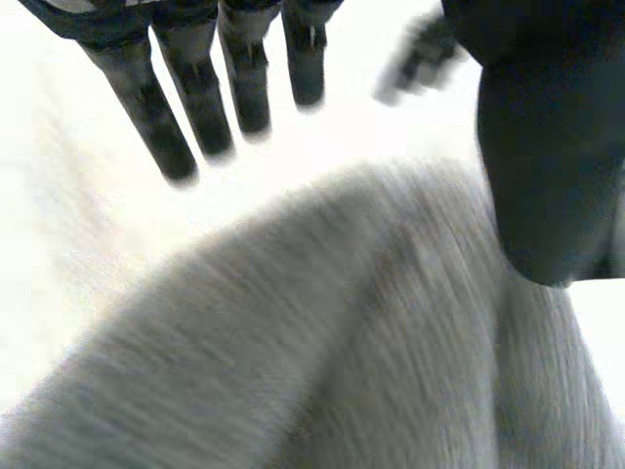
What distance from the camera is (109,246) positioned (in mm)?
586

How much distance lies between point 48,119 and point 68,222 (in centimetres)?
15.5

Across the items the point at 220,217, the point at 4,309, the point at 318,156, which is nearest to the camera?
the point at 4,309

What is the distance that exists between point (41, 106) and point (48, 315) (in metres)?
0.30

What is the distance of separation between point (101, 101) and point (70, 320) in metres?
0.34

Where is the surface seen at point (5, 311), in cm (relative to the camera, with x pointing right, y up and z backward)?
(-40.4, -9.6, -49.8)

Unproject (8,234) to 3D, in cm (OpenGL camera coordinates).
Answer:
(-41.1, 0.5, -51.2)

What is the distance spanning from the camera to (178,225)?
0.66 meters

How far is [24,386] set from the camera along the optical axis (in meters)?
0.50

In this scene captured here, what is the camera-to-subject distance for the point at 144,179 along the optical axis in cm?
63.3

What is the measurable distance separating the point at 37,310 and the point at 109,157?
248 mm

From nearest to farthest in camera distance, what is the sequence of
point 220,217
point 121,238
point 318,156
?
point 121,238 < point 220,217 < point 318,156

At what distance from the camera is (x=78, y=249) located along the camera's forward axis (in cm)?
56.0

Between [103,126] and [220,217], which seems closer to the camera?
[103,126]

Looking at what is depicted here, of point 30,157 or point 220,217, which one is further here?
point 220,217

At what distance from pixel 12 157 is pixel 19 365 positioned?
0.927ft

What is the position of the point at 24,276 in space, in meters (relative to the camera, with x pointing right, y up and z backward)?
(-0.392, -0.052, -0.516)

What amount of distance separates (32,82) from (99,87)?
8.8 cm

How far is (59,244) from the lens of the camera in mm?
545

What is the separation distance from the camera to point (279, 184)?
2.624 ft

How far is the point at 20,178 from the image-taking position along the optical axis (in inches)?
20.87

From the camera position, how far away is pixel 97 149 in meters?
0.59

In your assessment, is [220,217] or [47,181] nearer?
[47,181]
